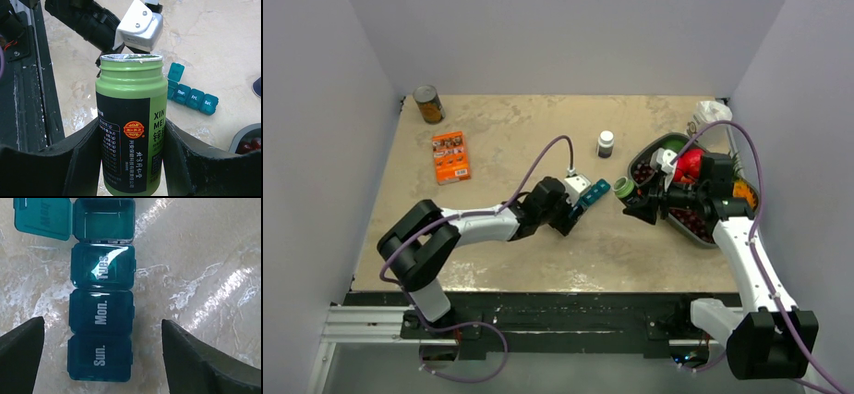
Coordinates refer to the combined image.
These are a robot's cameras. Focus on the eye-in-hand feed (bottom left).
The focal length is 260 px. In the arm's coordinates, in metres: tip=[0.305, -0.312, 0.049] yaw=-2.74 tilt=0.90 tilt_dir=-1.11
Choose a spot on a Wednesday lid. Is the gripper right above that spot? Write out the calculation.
Wednesday lid: pixel (42, 209)
Going straight down, the gripper lands at: (104, 324)
Gap right in the picture ≈ -0.033 m
Gap up in the picture ≈ 0.065 m
Picture right, in the arm's axes = (cos(yaw), sin(yaw)) = (cos(-2.74), sin(-2.74)) = (-0.920, -0.391)
Picture up, in the arm's axes = (-sin(yaw), cos(yaw)) = (0.391, -0.920)
Move = gap right · picture right + gap up · picture up = -0.033 · (-0.920, -0.391) + 0.065 · (0.391, -0.920) = (0.056, -0.047) m
Goal = tip + move = (0.305, -0.312) + (0.056, -0.047) = (0.361, -0.359) m
Length of the move = √(0.056² + (-0.047)²) = 0.073 m
Lined up (within 0.02 m)? 0.073 ≥ 0.02, so no
